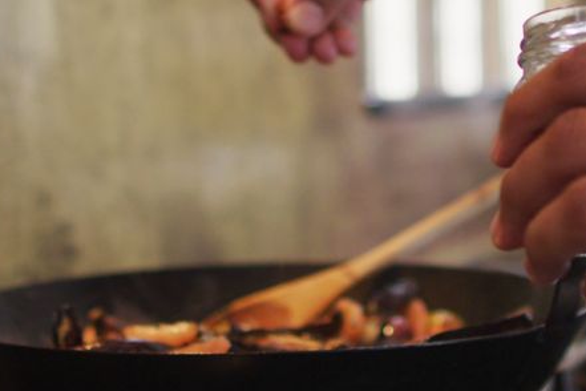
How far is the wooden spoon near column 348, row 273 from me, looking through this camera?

Estimated at 95.3 cm.

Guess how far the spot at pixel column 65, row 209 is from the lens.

Somewhere near 103.9 cm.

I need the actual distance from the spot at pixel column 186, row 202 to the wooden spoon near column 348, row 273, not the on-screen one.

My estimate is 22.3 cm.

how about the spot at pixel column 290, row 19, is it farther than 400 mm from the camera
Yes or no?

Yes.

